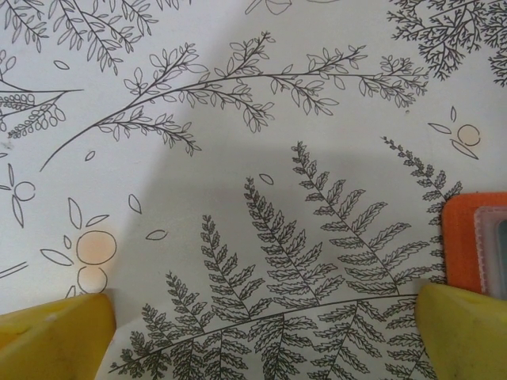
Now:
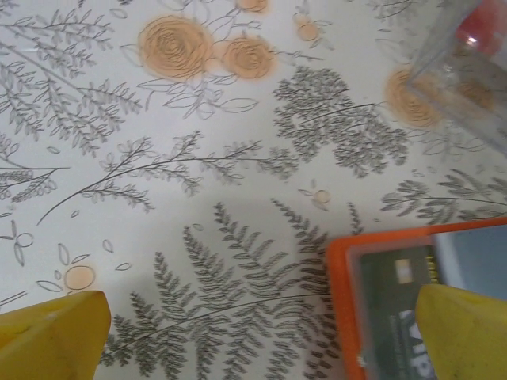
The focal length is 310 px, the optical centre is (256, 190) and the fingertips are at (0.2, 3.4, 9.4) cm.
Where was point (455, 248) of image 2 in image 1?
out of view
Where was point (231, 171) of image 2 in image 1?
[319, 93]
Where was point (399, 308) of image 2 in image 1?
out of view
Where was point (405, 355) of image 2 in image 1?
out of view
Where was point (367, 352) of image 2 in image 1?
out of view
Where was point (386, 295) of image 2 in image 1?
out of view
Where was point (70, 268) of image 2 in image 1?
[83, 234]
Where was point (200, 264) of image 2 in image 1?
[270, 236]
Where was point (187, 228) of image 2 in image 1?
[250, 180]
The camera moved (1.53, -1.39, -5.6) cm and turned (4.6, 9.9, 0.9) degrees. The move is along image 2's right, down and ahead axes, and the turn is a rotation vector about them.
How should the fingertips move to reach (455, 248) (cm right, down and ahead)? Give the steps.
In image 1: out of view, so can't triangulate
Estimated depth ≈ 16.5 cm
Right of the camera ≈ 10.8 cm
Down from the camera ≈ 3.1 cm
Offset = (right, down, depth) − fingertips = (10.8, 3.1, 16.5) − (0.2, 3.4, 9.4) = (10.6, -0.3, 7.1) cm
Between the fingers? no
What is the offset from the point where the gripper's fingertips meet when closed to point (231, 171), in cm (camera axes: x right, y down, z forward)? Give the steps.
In image 1: (319, 93)
Lens distortion: small
Without the rotation = (319, 93) rotated by (-4.6, -9.9, -0.9) degrees = (263, 121)
Parallax in y = 121 − 171 = -50 px
Pixels from centre = 121 − 190 = -69 px
Depth = (focal length × move down − pixels from centre × move ahead) ÷ parallax = (310 × (-1.39) − (-69) × (-5.6)) ÷ (-50) = (-430.9 − 386.4) ÷ (-50) = -817.3 ÷ (-50) = 16.3 cm
Right of the camera = (x − centre x) × depth ÷ focal length = (231 − 256) × 16.3 ÷ 310 = -1.3 cm
Down from the camera = (y − centre y) × depth ÷ focal length = (171 − 190) × 16.3 ÷ 310 = -1.0 cm
Offset = (right, down, depth) − fingertips = (-1.3, -1.0, 16.3) − (0.2, 3.4, 9.4) = (-1.5, -4.4, 6.9) cm
Between the fingers? no
